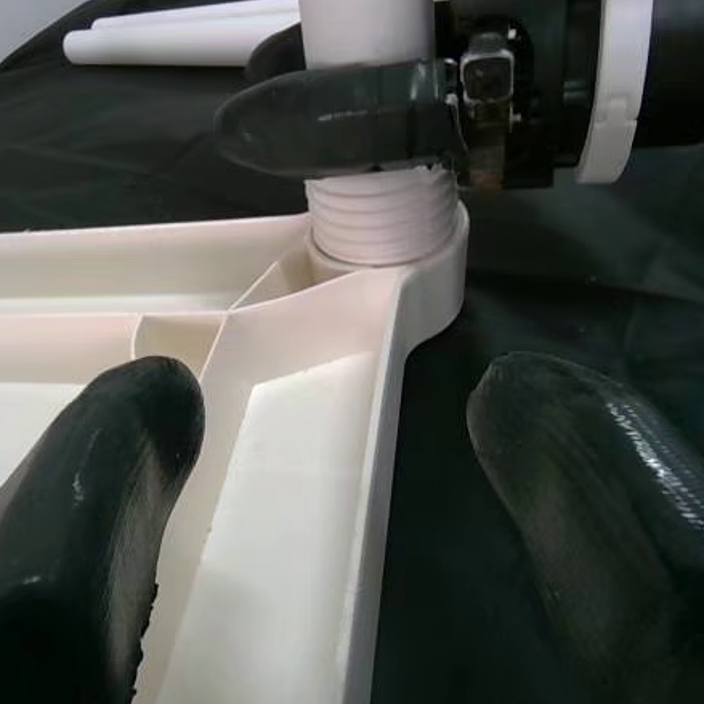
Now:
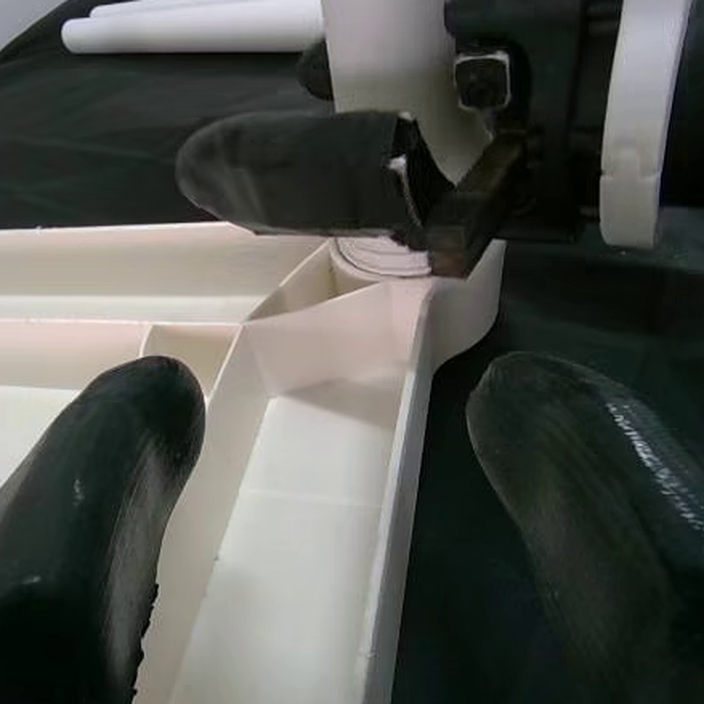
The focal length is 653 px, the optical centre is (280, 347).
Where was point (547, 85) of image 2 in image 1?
moved
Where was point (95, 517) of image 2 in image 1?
on the gripper
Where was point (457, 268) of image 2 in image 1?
moved
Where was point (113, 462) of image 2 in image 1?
on the gripper
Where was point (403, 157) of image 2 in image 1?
moved
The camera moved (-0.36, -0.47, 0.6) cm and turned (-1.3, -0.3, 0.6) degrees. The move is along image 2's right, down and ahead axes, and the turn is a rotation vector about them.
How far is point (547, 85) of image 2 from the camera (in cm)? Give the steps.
Match in image 1: it moved, so can't triangulate
Depth ≈ 12.7 cm
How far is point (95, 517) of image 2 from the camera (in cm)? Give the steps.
Match in image 1: it moves with the camera, so can't triangulate
Depth ≈ 6.3 cm
